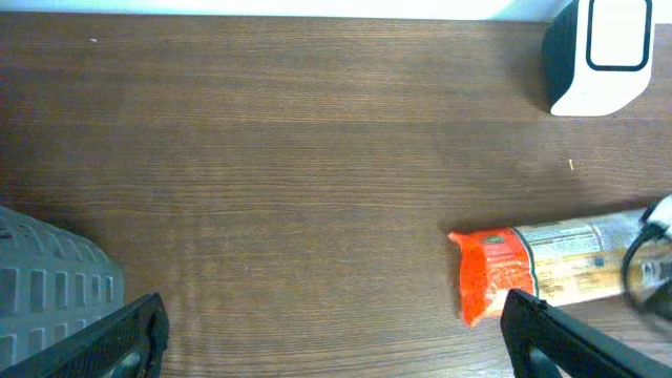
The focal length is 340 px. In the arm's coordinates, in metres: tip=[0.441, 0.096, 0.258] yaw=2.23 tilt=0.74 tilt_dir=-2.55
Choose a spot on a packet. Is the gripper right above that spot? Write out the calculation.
Packet: at (536, 272)
Going straight down, the gripper lands at: (320, 293)
Gap right in the picture ≈ 0.212 m
Gap up in the picture ≈ 0.022 m
Picture right, in the arm's axes = (cos(yaw), sin(yaw)) = (cos(2.23), sin(2.23)) = (-0.612, 0.790)
Picture up, in the arm's axes = (-sin(yaw), cos(yaw)) = (-0.790, -0.612)
Move = gap right × picture right + gap up × picture up = 0.212 × (-0.612, 0.790) + 0.022 × (-0.790, -0.612) = (-0.147, 0.154) m
New position = tip + move = (0.441, 0.096) + (-0.147, 0.154) = (0.294, 0.250) m
Length of the move = √((-0.147)² + 0.154²) = 0.213 m
Lined up (within 0.02 m)? 0.213 ≥ 0.02, so no
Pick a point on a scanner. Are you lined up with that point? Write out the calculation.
Scanner: at (599, 53)
Going straight down, the gripper lands at: (320, 293)
Gap right in the picture ≈ 0.298 m
Gap up in the picture ≈ 0.256 m
Picture right, in the arm's axes = (cos(yaw), sin(yaw)) = (cos(2.23), sin(2.23)) = (-0.612, 0.790)
Picture up, in the arm's axes = (-sin(yaw), cos(yaw)) = (-0.790, -0.612)
Move = gap right × picture right + gap up × picture up = 0.298 × (-0.612, 0.790) + 0.256 × (-0.790, -0.612) = (-0.385, 0.079) m
New position = tip + move = (0.441, 0.096) + (-0.385, 0.079) = (0.056, 0.175) m
Length of the move = √((-0.385)² + 0.079²) = 0.393 m
Lined up (within 0.02 m)? 0.393 ≥ 0.02, so no
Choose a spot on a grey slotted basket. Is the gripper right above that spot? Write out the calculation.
Grey slotted basket: at (53, 284)
Going straight down, the gripper lands at: (320, 293)
Gap right in the picture ≈ -0.178 m
Gap up in the picture ≈ 0.006 m
Picture right, in the arm's axes = (cos(yaw), sin(yaw)) = (cos(2.23), sin(2.23)) = (-0.612, 0.790)
Picture up, in the arm's axes = (-sin(yaw), cos(yaw)) = (-0.790, -0.612)
Move = gap right × picture right + gap up × picture up = -0.178 × (-0.612, 0.790) + 0.006 × (-0.790, -0.612) = (0.104, -0.144) m
New position = tip + move = (0.441, 0.096) + (0.104, -0.144) = (0.545, -0.048) m
Length of the move = √(0.104² + (-0.144)²) = 0.178 m
Lined up (within 0.02 m)? 0.178 ≥ 0.02, so no
